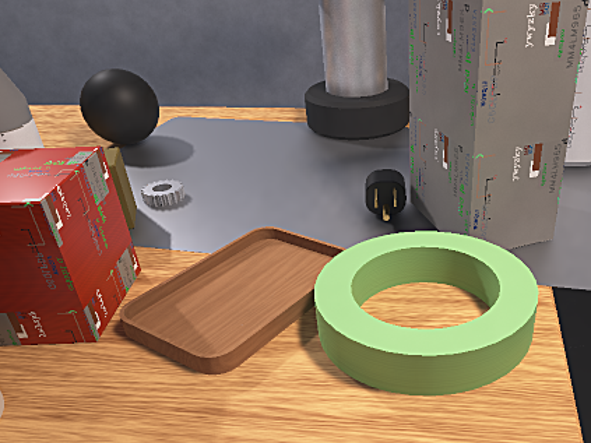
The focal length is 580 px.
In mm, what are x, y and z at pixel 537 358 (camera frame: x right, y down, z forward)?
(117, 65, 262)

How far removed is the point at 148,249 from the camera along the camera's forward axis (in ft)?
1.329

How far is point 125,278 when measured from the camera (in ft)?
1.169

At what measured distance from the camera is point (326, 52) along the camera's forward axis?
0.560 m

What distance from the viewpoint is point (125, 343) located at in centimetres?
31.5

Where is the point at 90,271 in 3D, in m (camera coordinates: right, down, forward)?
(-0.103, 0.027, 0.318)

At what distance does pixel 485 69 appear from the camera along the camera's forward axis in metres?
0.299

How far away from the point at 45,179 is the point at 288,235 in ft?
0.457

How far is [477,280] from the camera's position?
30.9cm

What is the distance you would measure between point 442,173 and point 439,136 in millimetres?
23

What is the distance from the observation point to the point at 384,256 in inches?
12.62

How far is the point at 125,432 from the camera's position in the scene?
256mm

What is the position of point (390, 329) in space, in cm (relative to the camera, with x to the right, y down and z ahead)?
(4.3, 4.9, 25.8)

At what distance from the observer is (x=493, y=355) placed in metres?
0.243
